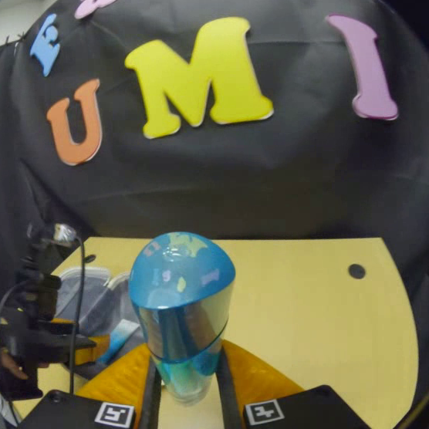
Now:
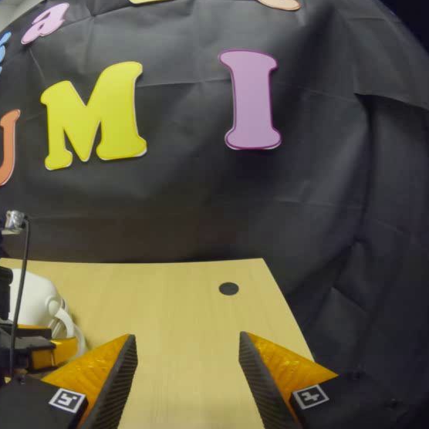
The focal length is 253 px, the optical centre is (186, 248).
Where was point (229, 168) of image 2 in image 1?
[356, 138]
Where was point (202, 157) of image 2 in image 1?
[333, 122]
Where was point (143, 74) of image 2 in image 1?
[251, 30]
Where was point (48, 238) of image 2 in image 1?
[152, 212]
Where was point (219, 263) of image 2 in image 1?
[346, 242]
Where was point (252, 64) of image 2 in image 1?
[357, 30]
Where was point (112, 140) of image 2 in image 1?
[229, 100]
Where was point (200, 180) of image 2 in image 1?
[328, 149]
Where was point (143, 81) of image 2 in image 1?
[253, 37]
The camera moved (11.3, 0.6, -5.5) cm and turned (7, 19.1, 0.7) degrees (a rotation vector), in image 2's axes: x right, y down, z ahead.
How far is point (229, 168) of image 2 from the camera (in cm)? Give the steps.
Same point in image 1: (356, 138)
Lens distortion: too large to triangulate
Depth by eye ≈ 66.2 cm
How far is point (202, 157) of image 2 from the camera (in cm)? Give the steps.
Same point in image 1: (333, 122)
Lens distortion: too large to triangulate
Depth by eye ≈ 64.3 cm
